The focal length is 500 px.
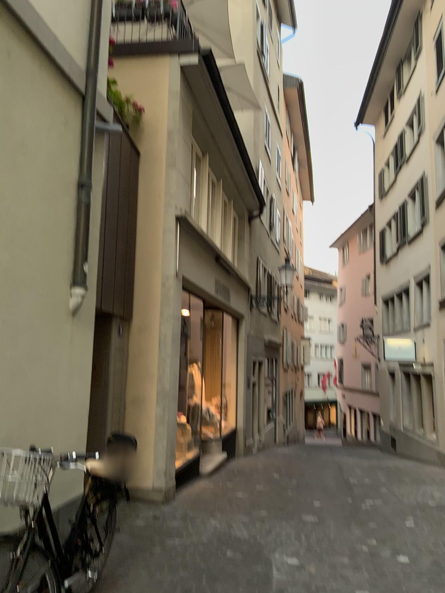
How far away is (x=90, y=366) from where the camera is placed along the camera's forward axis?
416 cm

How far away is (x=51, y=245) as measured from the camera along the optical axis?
139 inches

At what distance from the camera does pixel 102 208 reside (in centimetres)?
420

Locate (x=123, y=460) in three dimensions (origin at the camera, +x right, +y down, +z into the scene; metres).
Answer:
(-0.80, 1.32, 3.94)

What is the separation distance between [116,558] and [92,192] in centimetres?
306

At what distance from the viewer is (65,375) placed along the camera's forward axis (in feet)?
12.2

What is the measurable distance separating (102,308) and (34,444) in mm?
1341

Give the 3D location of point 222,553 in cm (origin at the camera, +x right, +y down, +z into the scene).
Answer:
(-1, 231, 442)

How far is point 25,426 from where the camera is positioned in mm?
3168

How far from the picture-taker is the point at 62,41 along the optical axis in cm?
372

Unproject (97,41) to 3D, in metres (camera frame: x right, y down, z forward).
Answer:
(-1.04, -2.09, 4.09)

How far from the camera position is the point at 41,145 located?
3414 millimetres

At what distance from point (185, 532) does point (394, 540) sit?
6.68 ft

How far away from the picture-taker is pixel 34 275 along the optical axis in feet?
10.8

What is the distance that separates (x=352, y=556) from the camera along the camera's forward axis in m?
4.51

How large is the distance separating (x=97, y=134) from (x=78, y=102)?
279mm
